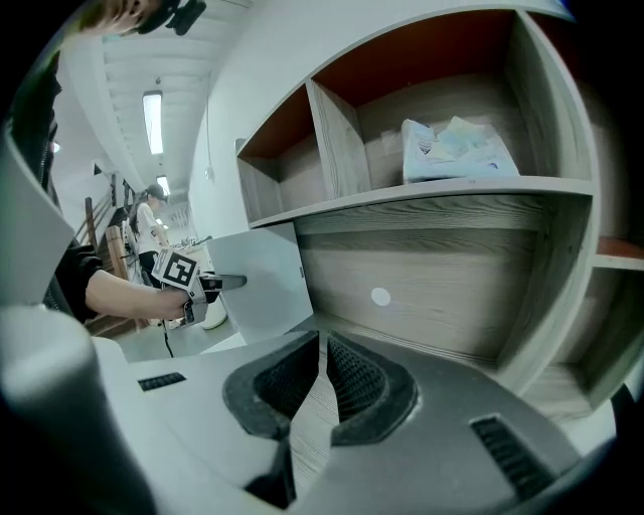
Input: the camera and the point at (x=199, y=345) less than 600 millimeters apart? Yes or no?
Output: no
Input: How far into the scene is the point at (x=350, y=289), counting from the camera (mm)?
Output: around 413 millimeters
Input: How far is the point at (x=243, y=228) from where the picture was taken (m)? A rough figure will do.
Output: around 0.81 meters
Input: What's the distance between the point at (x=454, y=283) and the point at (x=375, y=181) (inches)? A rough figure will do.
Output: around 10 inches
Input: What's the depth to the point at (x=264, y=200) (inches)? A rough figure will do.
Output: around 17 inches
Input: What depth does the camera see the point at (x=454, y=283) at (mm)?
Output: around 233 millimeters
